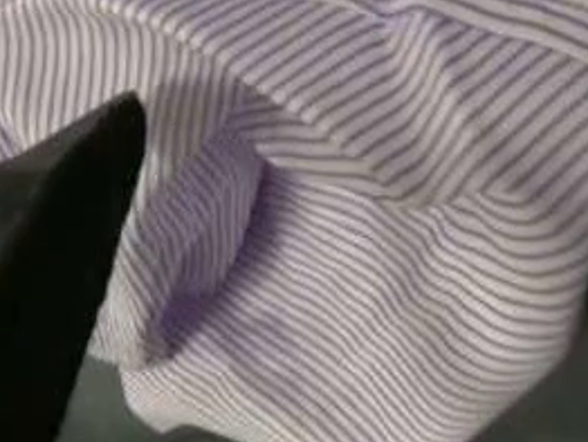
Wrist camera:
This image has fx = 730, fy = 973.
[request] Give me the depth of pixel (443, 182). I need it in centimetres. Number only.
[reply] 13.3
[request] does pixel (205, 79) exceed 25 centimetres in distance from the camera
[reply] No.
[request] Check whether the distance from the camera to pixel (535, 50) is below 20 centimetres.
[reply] Yes.
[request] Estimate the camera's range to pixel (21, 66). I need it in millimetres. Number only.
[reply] 151
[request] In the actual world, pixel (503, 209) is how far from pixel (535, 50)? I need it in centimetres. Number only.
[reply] 2.2
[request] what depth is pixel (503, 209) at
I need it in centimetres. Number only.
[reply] 13.0
